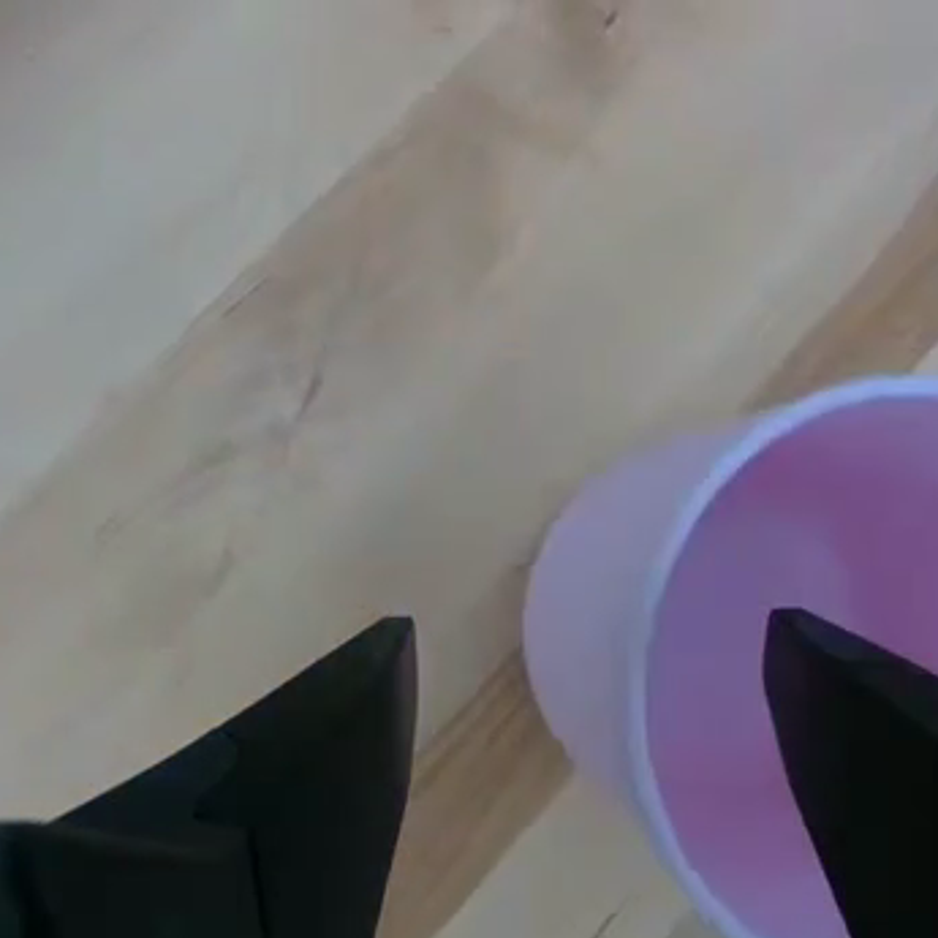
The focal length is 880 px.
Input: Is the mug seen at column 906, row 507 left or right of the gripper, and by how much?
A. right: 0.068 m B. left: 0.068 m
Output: A.
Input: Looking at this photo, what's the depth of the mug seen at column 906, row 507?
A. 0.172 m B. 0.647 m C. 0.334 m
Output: A.
